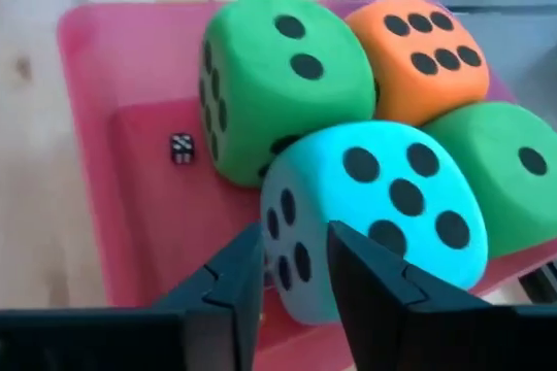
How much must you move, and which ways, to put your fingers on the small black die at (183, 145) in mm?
61 mm to the left, then 7 mm up, then 98 mm forward
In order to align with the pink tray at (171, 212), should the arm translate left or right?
left
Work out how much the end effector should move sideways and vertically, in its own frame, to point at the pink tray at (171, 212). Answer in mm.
67 mm to the left, then 28 mm down
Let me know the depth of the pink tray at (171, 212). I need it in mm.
193 mm
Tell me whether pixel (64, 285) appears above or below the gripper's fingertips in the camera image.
below
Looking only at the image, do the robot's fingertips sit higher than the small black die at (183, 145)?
no
